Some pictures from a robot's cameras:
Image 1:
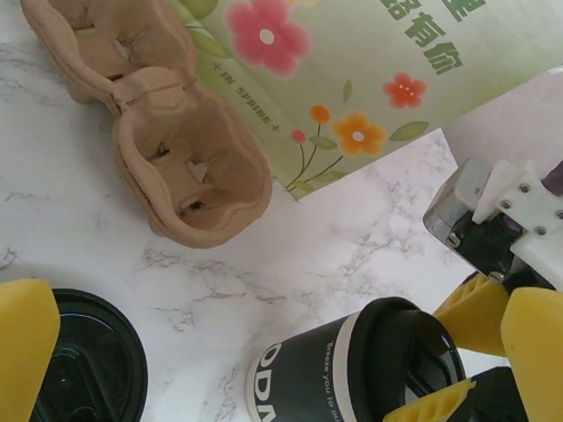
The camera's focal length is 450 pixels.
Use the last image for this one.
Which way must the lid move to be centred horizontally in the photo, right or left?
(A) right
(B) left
A
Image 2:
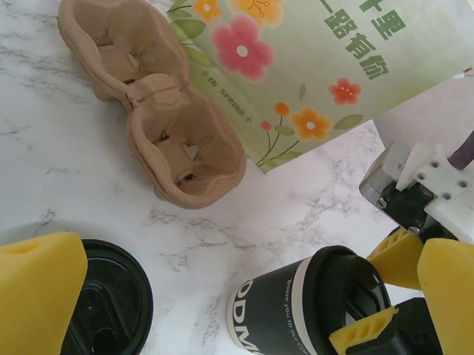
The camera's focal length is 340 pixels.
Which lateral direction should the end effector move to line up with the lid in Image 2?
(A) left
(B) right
A
